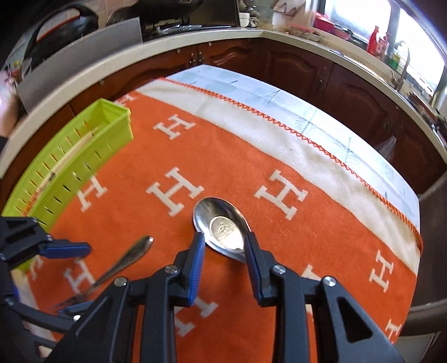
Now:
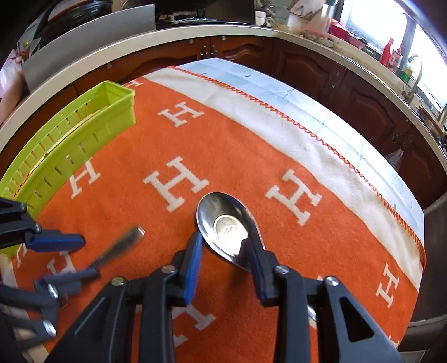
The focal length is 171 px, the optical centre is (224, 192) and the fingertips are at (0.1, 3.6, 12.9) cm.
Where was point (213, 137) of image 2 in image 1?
[205, 146]
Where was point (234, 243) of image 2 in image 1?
[229, 240]
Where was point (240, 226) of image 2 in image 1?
[233, 225]
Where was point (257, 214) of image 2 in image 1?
[248, 213]
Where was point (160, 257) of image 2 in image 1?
[166, 256]
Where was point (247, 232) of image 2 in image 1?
[239, 229]
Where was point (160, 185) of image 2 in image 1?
[161, 194]
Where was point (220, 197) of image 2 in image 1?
[212, 202]
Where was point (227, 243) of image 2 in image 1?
[223, 240]
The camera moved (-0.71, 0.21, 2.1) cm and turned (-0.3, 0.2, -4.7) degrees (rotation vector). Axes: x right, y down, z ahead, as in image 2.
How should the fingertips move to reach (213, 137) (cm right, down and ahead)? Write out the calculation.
Match in image 1: (205, 146)
Lens distortion: small
Corrected for the turn = (205, 146) rotated by (0.3, -0.2, 4.7) degrees = (208, 144)
Parallax in y = 144 - 137 = 7 px, too small to triangulate
Estimated depth: about 18.4 cm
Right of the camera: about -1.2 cm
Down from the camera: about -6.2 cm
Offset = (right, down, depth) - fingertips = (-1.2, -6.2, 18.4) - (0.1, 3.6, 12.9) = (-1.3, -9.8, 5.5) cm
Between the fingers? no
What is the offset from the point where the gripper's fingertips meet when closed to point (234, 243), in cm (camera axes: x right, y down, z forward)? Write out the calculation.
Match in image 1: (229, 240)
Lens distortion: small
Corrected for the turn = (229, 240) rotated by (0.3, -0.2, 4.7) degrees = (224, 239)
Parallax in x = 224 - 234 = -10 px
Pixels from centre = 224 - 224 = 0 px
Depth = (focal length * move right - pixels from centre * move ahead) / parallax = (171 * (-0.71) - 0 * 2.1) / (-10) = (-121.41 - 0) / (-10) = -121.41 / (-10) = 12.1 cm
Right of the camera = (x - centre x) * depth / focal length = (234 - 224) * 12.1 / 171 = 0.7 cm
Down from the camera = (y - centre y) * depth / focal length = (243 - 192) * 12.1 / 171 = 3.6 cm
Offset = (right, down, depth) - fingertips = (0.7, 3.6, 12.1) - (0.1, 3.6, 12.9) = (0.6, 0.0, -0.8) cm
Between the fingers? yes
